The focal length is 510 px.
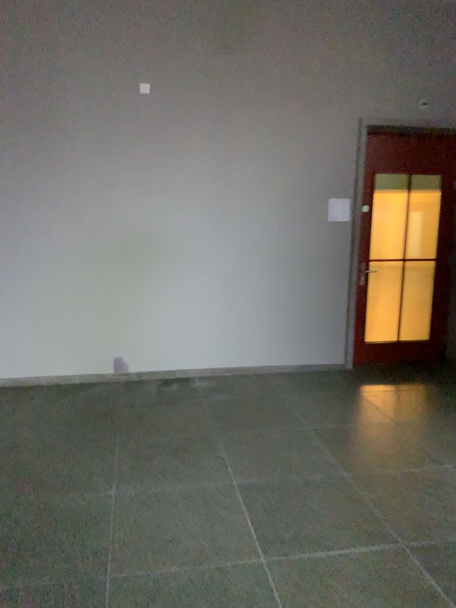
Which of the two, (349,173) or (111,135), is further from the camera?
(349,173)

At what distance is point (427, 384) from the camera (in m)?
4.69

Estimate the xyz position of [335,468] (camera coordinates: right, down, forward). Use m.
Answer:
(0.66, 1.05, 3.12)

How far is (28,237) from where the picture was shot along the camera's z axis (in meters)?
4.43

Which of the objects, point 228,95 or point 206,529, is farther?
point 228,95

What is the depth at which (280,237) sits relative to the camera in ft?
15.8

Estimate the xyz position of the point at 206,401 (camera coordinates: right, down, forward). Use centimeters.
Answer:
(-17, 87, 422)

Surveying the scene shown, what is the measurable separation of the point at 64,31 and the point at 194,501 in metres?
3.82

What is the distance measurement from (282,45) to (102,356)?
3261mm

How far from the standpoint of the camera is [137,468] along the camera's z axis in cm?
308

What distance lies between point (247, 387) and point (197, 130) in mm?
2349

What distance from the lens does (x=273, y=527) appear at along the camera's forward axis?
2523 mm

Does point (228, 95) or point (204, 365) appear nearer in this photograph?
point (228, 95)

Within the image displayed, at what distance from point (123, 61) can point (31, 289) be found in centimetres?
213

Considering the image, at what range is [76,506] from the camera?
2.67m

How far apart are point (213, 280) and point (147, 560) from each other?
9.40ft

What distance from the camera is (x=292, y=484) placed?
292 centimetres

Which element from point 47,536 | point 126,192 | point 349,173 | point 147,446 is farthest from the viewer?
point 349,173

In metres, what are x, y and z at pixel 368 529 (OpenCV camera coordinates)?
(0.70, 1.15, 2.52)

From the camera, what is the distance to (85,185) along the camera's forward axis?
4441 mm

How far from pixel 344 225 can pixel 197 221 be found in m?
1.43

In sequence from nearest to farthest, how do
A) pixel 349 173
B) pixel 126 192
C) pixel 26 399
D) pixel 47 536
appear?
pixel 47 536 < pixel 26 399 < pixel 126 192 < pixel 349 173

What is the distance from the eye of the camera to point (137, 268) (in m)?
4.64
